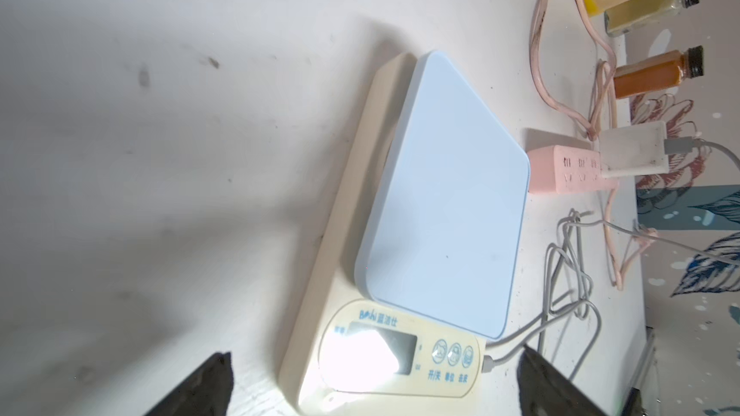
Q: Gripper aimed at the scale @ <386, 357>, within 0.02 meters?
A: No.
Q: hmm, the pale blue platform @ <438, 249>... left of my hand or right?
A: Right.
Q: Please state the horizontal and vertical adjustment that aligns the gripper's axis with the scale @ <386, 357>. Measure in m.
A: 0.008 meters right and 0.039 meters down.
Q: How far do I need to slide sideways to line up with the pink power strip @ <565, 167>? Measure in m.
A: 0.190 meters right.
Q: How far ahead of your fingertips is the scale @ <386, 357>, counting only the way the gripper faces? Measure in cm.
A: 3.1 centimeters.
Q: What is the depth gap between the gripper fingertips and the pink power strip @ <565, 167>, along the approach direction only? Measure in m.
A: 0.202 meters.
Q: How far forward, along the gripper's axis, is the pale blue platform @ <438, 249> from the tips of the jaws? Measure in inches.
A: 2.3 inches.
